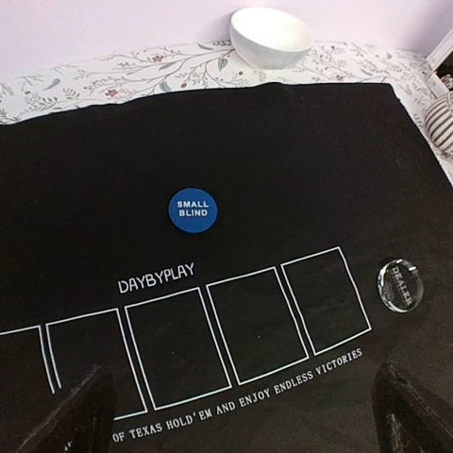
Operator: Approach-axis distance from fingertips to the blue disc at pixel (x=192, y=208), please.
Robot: The blue disc at pixel (x=192, y=208): 0.230 m.
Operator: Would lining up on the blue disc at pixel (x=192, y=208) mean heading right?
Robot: no
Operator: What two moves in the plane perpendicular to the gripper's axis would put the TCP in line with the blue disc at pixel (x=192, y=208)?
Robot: The gripper should go 0.052 m left and 0.037 m down.
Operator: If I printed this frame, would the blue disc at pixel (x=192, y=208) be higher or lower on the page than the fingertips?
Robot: In the frame, the blue disc at pixel (x=192, y=208) appears higher than the fingertips.
